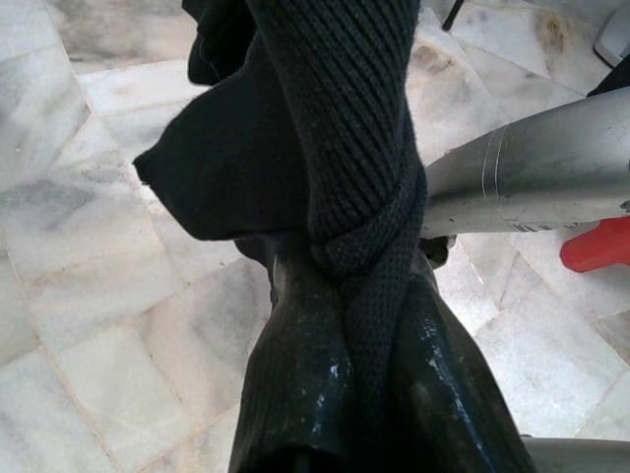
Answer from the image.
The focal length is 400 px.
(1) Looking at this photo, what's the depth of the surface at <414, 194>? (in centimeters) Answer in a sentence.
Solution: From the lens, the surface at <414, 194> is about 6.6 centimeters away.
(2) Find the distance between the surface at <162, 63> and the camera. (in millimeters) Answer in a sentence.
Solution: The estimated depth of the surface at <162, 63> from the camera is 950 millimeters.
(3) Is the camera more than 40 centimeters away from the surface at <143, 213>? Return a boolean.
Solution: true
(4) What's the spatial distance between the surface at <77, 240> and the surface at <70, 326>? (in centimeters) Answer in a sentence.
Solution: The distance of the surface at <77, 240> from the surface at <70, 326> is about 17.0 centimeters.
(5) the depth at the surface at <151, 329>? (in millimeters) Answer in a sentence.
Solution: The camera sees the surface at <151, 329> at a depth of 764 millimeters.
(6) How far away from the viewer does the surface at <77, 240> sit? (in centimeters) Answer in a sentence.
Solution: Looking through the camera, the surface at <77, 240> is about 80.2 centimeters away.
